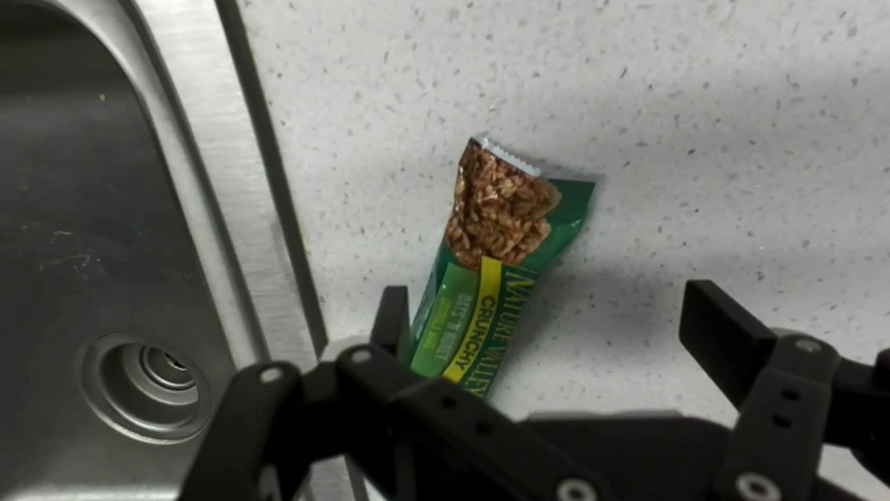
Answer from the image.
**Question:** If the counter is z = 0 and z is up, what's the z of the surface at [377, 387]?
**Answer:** About 11 centimeters

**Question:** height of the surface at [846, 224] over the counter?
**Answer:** About 0 centimeters

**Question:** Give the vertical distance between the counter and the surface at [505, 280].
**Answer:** About 2 centimeters

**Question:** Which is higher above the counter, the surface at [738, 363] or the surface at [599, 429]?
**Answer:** The surface at [599, 429]

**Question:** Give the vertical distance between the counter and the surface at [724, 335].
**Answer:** About 7 centimeters

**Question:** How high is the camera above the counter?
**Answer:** About 19 centimeters

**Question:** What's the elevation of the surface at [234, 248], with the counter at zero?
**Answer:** About 0 centimeters

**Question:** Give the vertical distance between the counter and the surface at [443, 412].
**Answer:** About 12 centimeters

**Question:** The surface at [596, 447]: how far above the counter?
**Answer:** About 12 centimeters

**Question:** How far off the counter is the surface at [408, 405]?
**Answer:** About 12 centimeters

